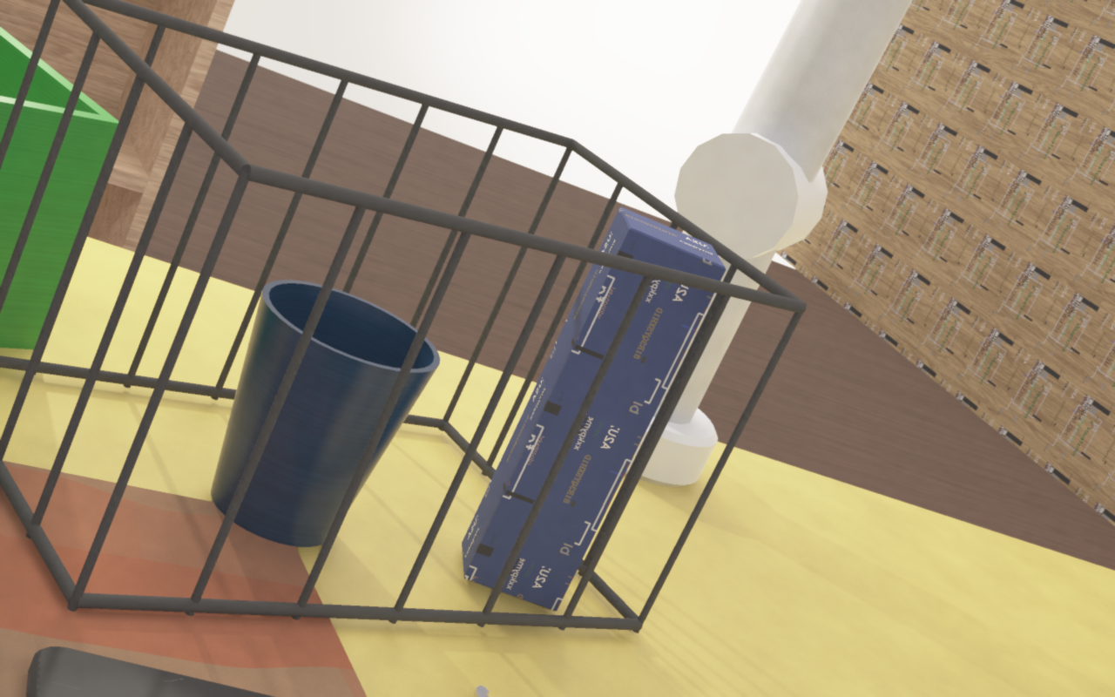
the cup at [314, 409] distance from lens - 69.5 cm
point-to-point distance the point at [134, 624]–the cup at [314, 409] - 12.3 cm
the point at [287, 616] camera range - 66.6 cm
the box at [604, 420] distance from viewpoint - 75.0 cm
nearer of the point at [279, 301] and the point at [134, 624] - The point at [134, 624]
the point at [103, 503] camera range - 68.9 cm
camera depth of the point at [296, 380] - 69.2 cm
